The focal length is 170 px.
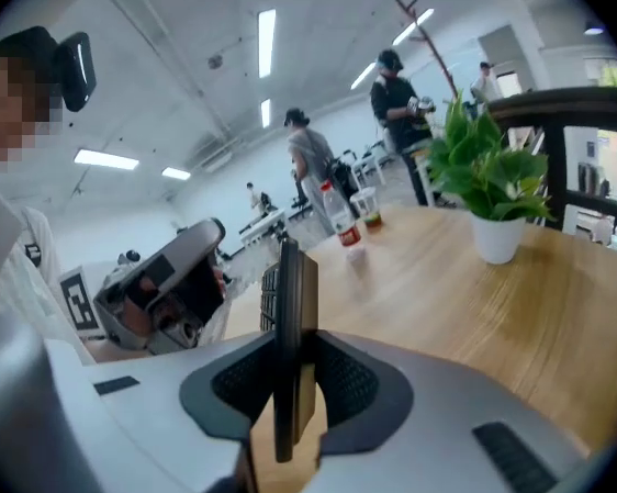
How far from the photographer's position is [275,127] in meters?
4.660

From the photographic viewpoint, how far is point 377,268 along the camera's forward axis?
16.50 inches

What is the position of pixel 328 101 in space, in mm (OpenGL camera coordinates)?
(757, 4895, -4585)

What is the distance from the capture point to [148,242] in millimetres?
3358

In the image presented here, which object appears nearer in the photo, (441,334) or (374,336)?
(441,334)

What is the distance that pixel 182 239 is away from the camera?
121 millimetres

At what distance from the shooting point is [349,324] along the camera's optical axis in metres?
0.320

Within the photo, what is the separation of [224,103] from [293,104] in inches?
93.31

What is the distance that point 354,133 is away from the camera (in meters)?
5.410

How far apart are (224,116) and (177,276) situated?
537.9cm

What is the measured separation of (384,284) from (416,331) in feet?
0.442

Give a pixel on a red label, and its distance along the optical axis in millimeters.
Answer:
(344, 222), 463 millimeters

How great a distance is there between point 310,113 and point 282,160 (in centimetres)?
184.6

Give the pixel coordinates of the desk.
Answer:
(513, 323)

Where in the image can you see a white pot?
[498, 241]

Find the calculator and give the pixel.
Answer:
(294,334)

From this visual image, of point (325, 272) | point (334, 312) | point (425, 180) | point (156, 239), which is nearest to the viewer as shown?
point (334, 312)

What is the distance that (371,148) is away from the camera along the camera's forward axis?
18.557 ft

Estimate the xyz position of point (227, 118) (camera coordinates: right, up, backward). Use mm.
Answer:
(-2189, 3628, -3655)

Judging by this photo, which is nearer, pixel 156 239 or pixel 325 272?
pixel 325 272

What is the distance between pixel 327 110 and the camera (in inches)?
198.93
